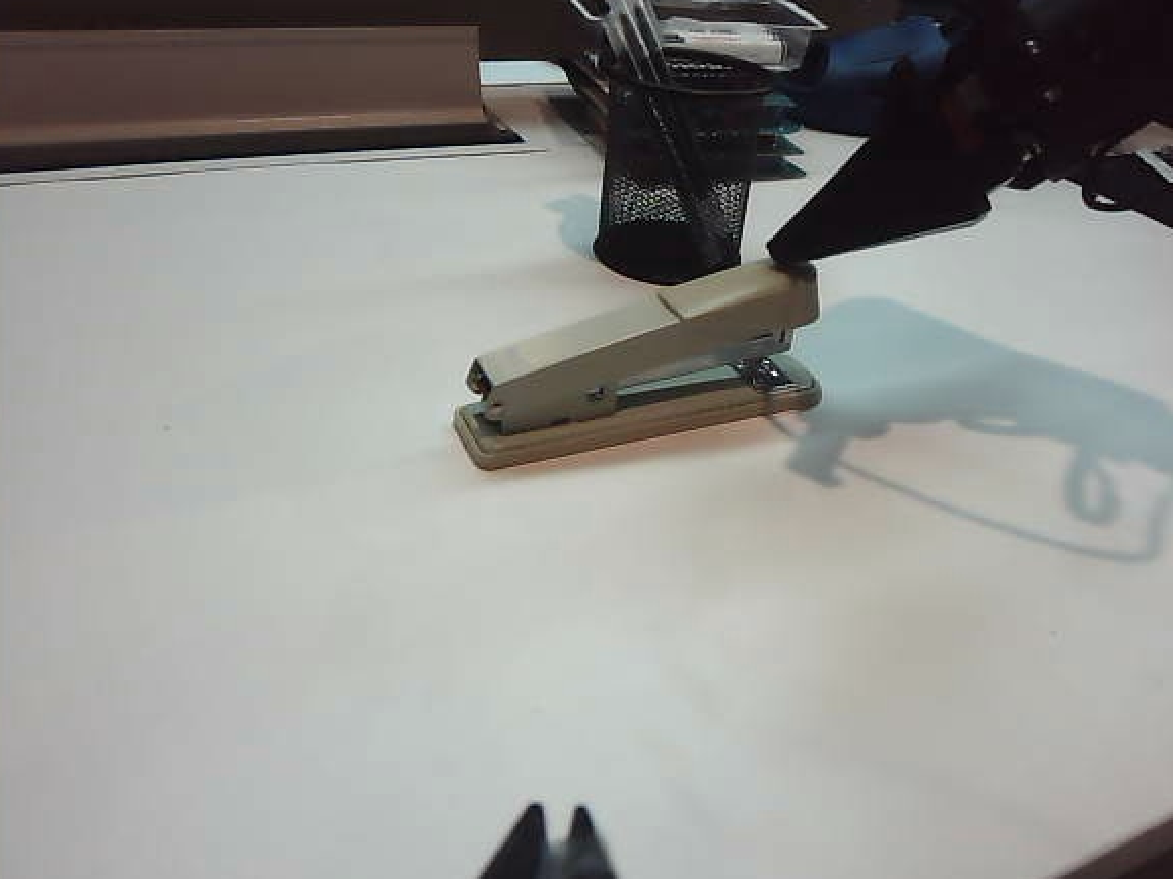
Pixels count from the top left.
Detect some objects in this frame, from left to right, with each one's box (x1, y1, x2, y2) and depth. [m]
beige stapler: [455, 260, 820, 469], 0.368 m
black mesh pen holder: [595, 49, 771, 284], 0.464 m
blue cloth: [781, 16, 948, 136], 0.723 m

